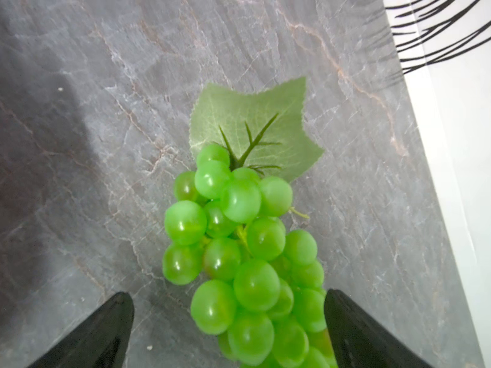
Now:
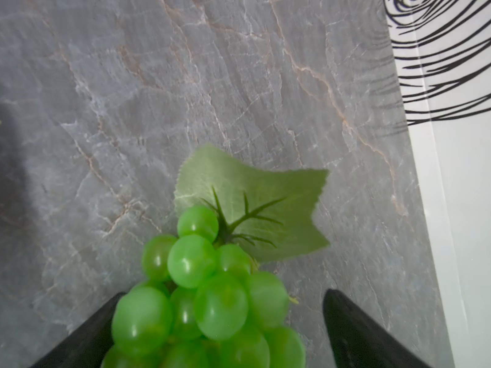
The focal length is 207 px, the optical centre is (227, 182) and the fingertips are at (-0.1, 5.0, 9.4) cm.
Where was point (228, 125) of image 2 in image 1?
[235, 81]
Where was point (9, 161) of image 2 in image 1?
[73, 119]
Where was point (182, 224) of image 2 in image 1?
[200, 157]
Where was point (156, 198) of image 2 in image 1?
[183, 144]
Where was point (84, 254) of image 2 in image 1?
[136, 188]
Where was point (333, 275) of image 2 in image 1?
[340, 208]
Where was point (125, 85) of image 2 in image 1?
[148, 53]
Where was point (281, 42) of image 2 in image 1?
[274, 3]
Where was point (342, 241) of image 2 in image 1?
[346, 179]
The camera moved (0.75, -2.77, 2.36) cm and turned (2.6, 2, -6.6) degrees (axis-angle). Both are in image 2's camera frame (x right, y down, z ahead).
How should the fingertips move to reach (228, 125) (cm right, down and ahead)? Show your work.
Match in image 1: (235, 81)
Lens distortion: small, but non-square pixels can throw off triangulation
Estimated depth ≈ 13.1 cm
Right of the camera ≈ 0.1 cm
Down from the camera ≈ -3.4 cm
From the fingertips = (right, down, depth) - fingertips = (0.1, -3.4, 13.1) - (-0.1, 5.0, 9.4) = (0.2, -8.4, 3.7) cm
Between the fingers? no
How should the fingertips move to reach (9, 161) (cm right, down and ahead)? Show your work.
Match in image 1: (73, 119)
Lens distortion: small
With the camera's turn undone = (73, 119) rotated by (-2.6, -2, 6.6) degrees = (72, 110)
Shift in x = 72 - 9 = 63 px
Pixels from centre = 72 - 227 = -155 px
Depth = (focal length · move right - pixels from centre · move ahead) / shift = (207 · 0.75 - (-155) · 2.36) / 63 = (155.25 - (-365.8)) / 63 = 521.05 / 63 = 8.3 cm
Right of the camera = (x - centre x) · depth / focal length = (9 - 227) · 8.3 / 207 = -8.7 cm
Down from the camera = (y - centre y) · depth / focal length = (161 - 182) · 8.3 / 207 = -0.8 cm
From the fingertips = (right, down, depth) - fingertips = (-8.7, -0.8, 8.3) - (-0.1, 5.0, 9.4) = (-8.6, -5.8, -1.1) cm
Between the fingers? no
